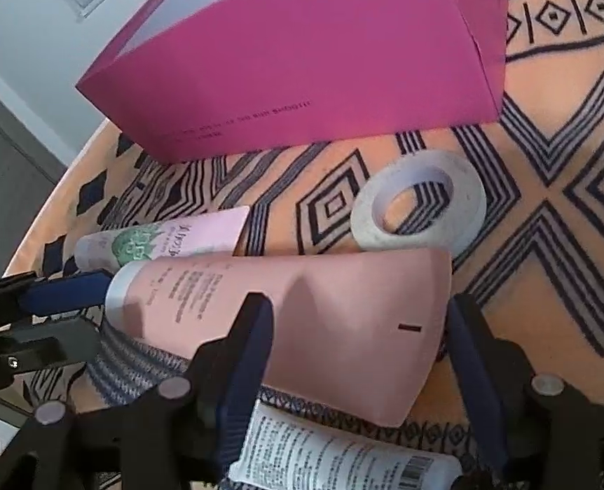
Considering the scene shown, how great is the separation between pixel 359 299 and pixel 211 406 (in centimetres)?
6.1

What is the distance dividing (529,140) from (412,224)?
64mm

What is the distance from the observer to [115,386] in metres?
0.231

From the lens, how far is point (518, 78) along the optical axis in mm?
188

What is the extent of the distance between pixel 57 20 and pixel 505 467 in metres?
1.009

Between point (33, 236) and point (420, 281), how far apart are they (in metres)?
0.506

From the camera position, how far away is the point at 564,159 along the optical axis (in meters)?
0.150

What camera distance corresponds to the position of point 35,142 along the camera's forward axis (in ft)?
4.164

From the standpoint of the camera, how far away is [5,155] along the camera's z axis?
118.6cm

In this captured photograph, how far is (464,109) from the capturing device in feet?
0.604

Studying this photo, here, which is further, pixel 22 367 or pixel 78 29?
pixel 78 29

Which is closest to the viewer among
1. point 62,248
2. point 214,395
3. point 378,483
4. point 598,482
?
point 598,482

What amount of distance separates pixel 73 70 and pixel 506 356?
108.4 cm

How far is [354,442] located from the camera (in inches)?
5.06

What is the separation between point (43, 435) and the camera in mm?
64

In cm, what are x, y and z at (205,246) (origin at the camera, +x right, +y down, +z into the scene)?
(-5.3, 0.2, 23.6)

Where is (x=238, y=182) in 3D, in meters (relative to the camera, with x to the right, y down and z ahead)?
(-0.041, -0.040, 0.274)

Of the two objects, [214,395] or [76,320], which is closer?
[214,395]

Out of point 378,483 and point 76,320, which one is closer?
point 378,483

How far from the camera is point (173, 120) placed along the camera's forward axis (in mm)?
283

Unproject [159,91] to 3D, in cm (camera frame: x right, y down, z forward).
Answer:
(-9.4, -9.6, 25.4)

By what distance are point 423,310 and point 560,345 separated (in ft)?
0.161

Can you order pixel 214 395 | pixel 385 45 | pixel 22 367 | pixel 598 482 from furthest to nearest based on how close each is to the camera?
pixel 385 45
pixel 22 367
pixel 214 395
pixel 598 482
